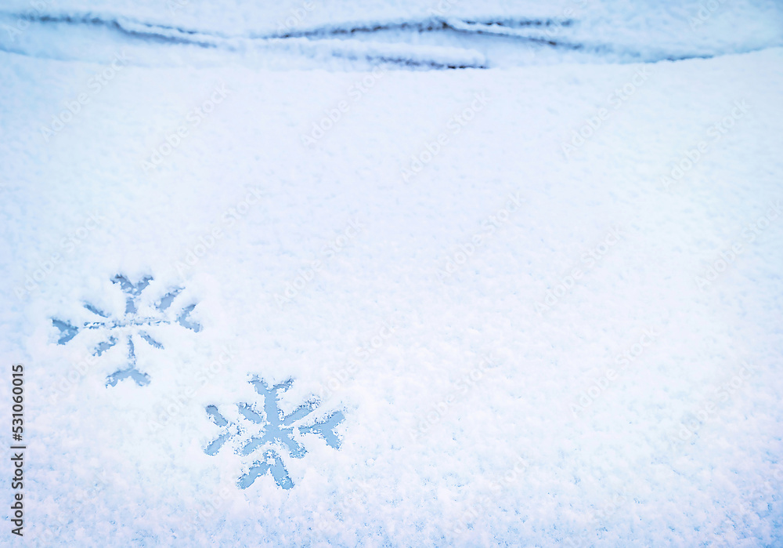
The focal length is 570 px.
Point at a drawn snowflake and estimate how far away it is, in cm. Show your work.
Pixel: (128, 326)
Edge pixels: (58, 343), (194, 304)
Apparent size = √((194 - 58)² + (343 - 304)²) = 141 px
Real size ≈ 17.0 cm
Distance from the camera = focal length · real size / apparent size = 570 · 17.0 / 141 = 68.7 cm
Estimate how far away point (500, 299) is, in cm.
67.9
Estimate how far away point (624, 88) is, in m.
0.810
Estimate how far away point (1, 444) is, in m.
0.610
